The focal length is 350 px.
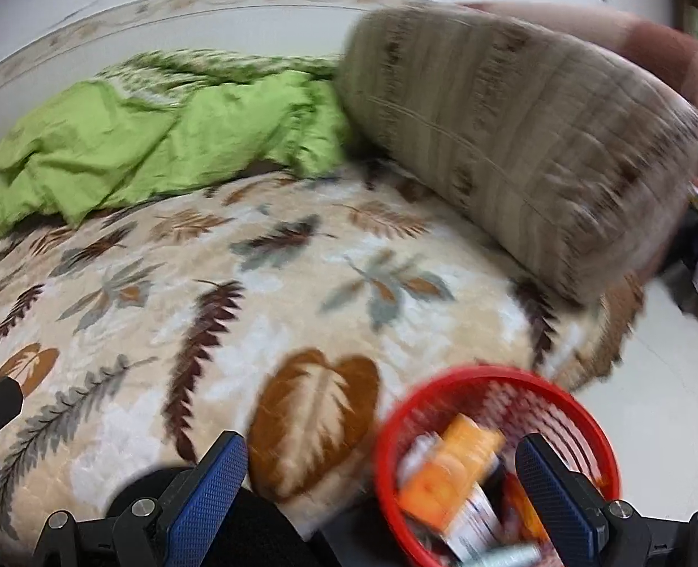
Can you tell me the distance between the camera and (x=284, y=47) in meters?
0.926

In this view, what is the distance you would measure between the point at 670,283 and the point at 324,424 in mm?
2048

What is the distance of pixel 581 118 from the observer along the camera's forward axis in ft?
1.005

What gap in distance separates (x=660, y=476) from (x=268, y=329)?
3.294 feet

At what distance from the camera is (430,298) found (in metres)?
0.388

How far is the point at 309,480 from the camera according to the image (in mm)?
252

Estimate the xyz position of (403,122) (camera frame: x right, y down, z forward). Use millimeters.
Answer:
(99, -325, 636)

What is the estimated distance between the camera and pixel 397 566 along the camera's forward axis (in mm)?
277

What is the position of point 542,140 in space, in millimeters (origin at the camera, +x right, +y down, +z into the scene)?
(233, -189, 359)

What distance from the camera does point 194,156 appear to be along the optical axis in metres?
0.701

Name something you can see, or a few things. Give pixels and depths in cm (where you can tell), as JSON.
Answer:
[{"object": "red mesh basket", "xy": [501, 391]}, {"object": "large striped pillow", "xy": [512, 137], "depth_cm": 40.7}, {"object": "orange box", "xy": [453, 474], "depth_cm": 23.3}]

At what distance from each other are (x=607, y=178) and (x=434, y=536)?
0.403 metres

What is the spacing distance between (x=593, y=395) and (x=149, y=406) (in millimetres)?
1026

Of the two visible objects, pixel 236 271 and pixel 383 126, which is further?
pixel 383 126

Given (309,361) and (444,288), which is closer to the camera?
(309,361)

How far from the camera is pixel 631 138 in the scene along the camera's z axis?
25.9 centimetres

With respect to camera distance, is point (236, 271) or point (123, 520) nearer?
point (123, 520)

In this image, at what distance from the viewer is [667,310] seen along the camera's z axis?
1.100 meters
